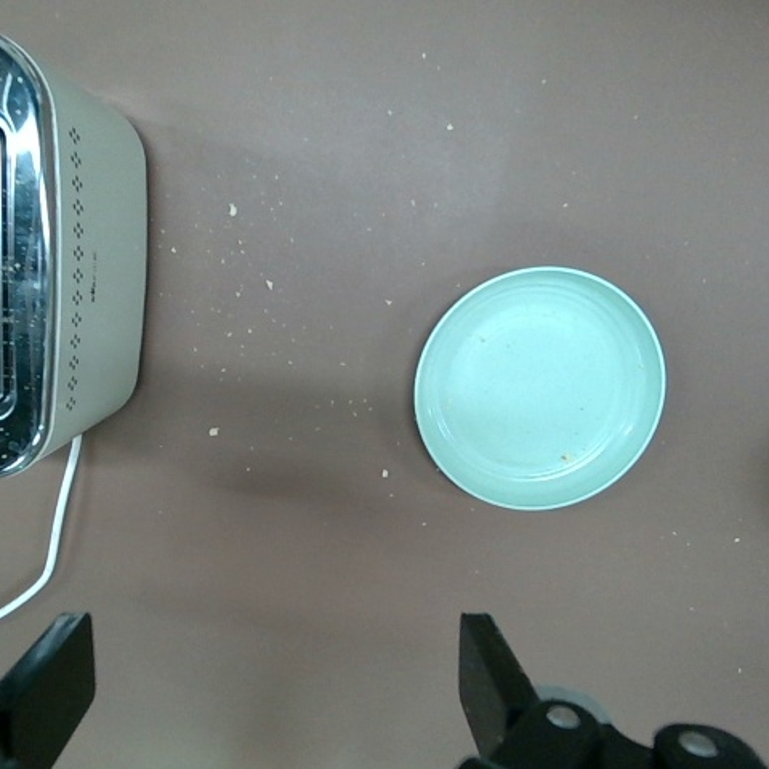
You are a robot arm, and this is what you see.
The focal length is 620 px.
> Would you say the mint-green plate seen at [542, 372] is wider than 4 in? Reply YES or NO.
YES.
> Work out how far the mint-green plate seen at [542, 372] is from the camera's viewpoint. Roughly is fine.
Roughly 20 in from the viewpoint.
